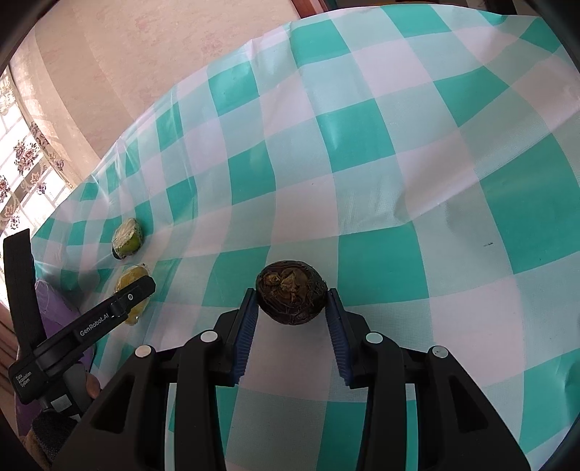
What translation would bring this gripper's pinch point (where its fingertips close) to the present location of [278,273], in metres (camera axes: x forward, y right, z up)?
(-0.019, -0.007, 0.020)

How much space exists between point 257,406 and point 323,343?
0.183 ft

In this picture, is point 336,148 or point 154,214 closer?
point 336,148

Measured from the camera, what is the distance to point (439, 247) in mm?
116

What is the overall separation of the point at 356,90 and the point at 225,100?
151 mm

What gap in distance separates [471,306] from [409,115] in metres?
0.144

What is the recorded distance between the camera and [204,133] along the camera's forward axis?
0.236 m

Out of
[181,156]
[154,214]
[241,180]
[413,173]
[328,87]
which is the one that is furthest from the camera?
[154,214]

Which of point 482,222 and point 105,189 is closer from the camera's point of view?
point 482,222

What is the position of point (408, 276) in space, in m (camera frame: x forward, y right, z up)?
(0.121, 0.070, -0.022)

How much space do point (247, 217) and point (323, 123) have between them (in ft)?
0.372

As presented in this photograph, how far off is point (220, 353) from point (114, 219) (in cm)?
44.3

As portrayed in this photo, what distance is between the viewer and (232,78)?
0.669ft

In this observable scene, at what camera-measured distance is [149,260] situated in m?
0.262

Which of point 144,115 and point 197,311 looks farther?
point 144,115

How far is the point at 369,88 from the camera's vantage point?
0.150m

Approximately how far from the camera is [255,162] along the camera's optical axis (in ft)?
0.709

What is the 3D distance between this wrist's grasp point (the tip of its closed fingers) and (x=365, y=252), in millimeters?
58

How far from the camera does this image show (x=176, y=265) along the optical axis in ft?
0.736

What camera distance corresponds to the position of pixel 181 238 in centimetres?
25.3

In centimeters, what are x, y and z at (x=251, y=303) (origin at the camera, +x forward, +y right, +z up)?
(10.3, -1.9, -3.0)

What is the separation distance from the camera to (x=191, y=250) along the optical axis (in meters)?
0.229

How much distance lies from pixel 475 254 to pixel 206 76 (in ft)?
1.044

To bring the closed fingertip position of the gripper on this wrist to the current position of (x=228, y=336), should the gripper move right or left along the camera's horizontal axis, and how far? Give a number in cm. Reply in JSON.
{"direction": "left", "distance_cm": 2.5}

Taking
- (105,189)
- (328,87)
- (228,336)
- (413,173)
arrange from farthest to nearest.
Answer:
(105,189)
(328,87)
(413,173)
(228,336)

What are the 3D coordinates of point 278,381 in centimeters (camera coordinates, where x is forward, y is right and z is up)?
(11.0, -0.7, -8.2)

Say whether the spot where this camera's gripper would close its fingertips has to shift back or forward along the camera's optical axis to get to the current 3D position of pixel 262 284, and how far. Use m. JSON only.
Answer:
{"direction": "back", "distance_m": 0.018}
